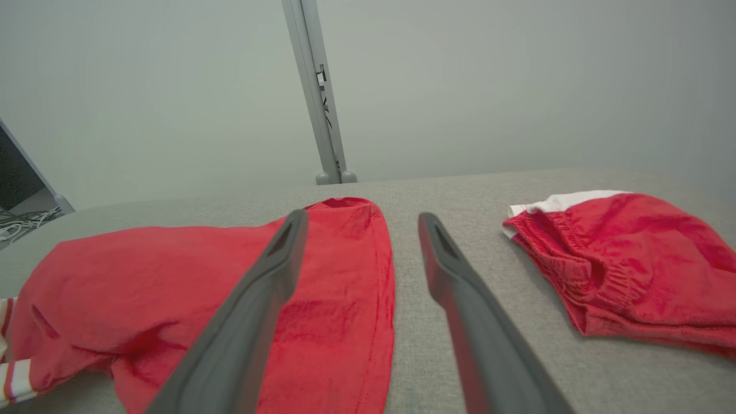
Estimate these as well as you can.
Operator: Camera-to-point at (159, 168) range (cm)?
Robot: Depth: 82.6 cm.
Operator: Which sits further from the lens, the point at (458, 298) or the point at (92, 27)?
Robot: The point at (92, 27).
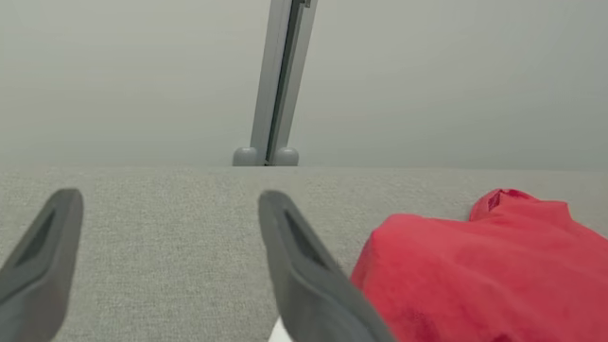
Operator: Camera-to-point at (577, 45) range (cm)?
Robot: Depth: 84.9 cm.
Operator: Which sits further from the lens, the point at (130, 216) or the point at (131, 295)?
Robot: The point at (130, 216).
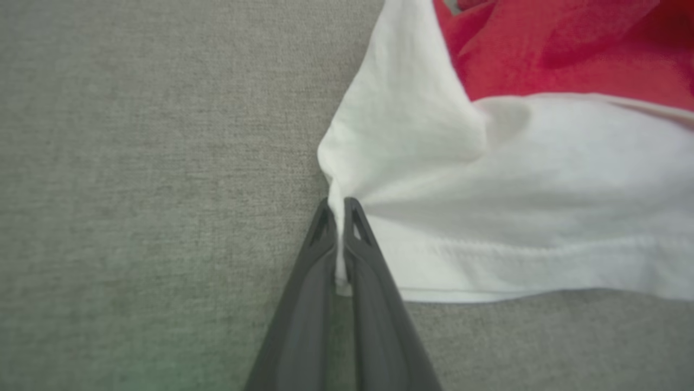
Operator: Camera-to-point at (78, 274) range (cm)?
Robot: Depth: 7.7 cm.
